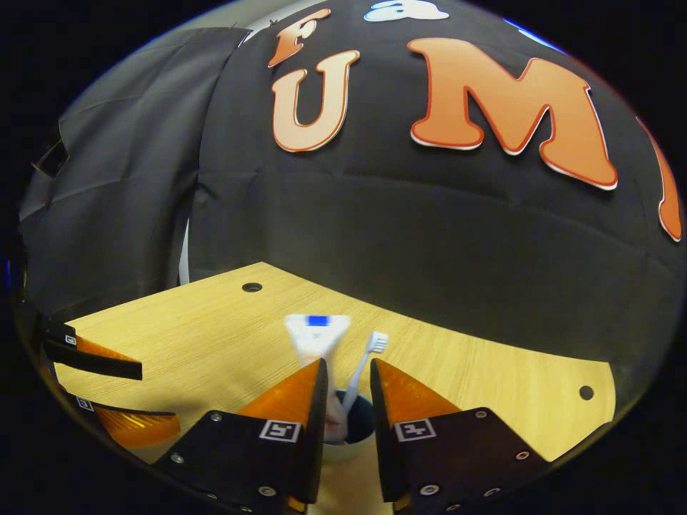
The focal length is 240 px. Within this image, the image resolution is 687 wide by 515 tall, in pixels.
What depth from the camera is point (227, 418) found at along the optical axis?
2.37 inches

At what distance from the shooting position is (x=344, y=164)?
0.43 metres

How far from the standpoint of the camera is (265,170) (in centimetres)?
57.8

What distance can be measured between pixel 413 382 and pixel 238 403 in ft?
0.77

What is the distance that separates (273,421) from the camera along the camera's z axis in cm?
6.4

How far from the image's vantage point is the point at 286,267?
25.63 inches

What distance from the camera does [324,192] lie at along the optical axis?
1.585 ft

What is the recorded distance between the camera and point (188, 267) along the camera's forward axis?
0.72 metres

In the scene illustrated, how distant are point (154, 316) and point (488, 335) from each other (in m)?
0.67

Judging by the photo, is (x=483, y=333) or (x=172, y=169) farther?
(x=172, y=169)

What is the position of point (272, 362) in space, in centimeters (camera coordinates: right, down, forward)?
(-10.6, 17.5, 29.5)

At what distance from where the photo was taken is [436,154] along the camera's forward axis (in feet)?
1.05

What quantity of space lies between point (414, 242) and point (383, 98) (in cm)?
32.1

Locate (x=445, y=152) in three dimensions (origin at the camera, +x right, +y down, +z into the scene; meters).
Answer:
(0.165, -0.195, 0.310)

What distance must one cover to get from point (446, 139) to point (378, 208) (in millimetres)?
196

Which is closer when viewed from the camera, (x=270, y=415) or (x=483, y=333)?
(x=270, y=415)

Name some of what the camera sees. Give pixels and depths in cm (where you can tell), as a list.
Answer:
- cup (353, 428)
- tube (316, 335)
- brush (376, 342): 17.0 cm

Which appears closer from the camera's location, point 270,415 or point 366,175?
point 270,415
